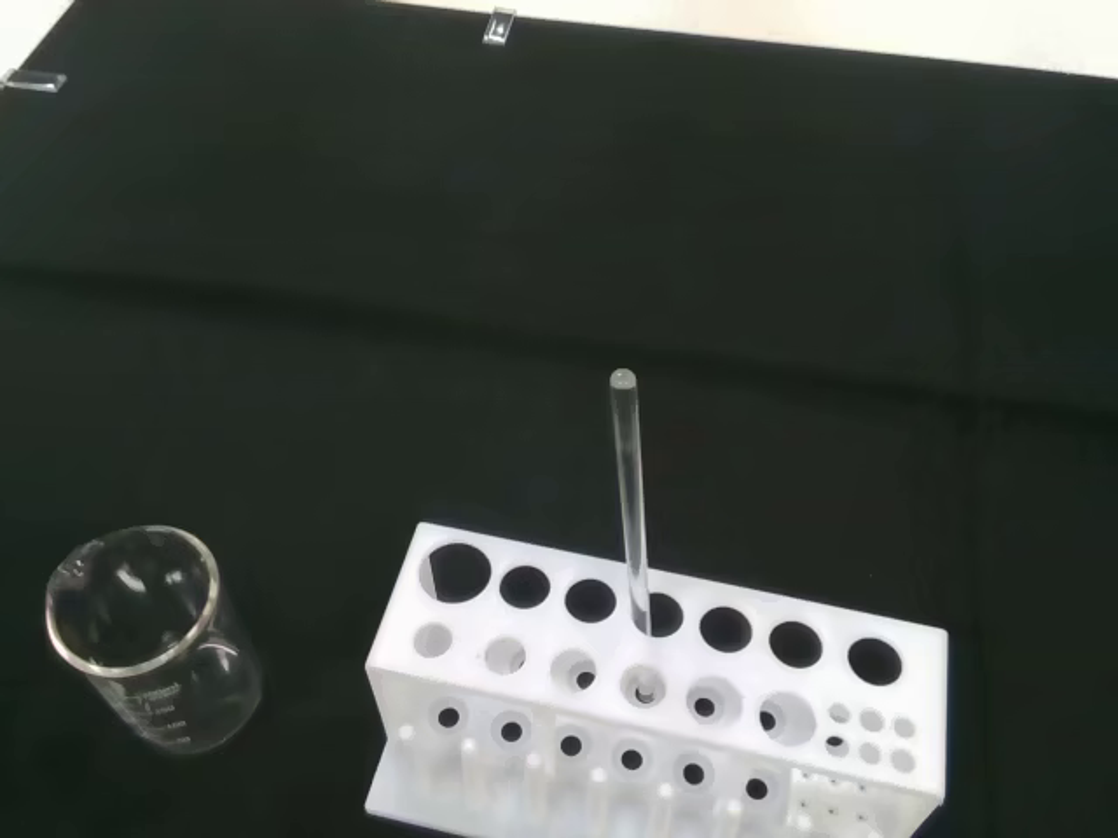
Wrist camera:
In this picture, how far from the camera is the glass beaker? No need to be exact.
Around 19 inches.
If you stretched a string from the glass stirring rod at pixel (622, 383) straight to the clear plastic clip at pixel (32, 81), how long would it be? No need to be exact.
Around 27 inches.
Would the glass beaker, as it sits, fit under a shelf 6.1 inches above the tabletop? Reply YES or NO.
YES.
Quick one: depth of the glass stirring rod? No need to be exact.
Around 12 inches.
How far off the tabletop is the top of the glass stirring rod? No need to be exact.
Around 10 inches.
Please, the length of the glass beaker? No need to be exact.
Around 4 inches.
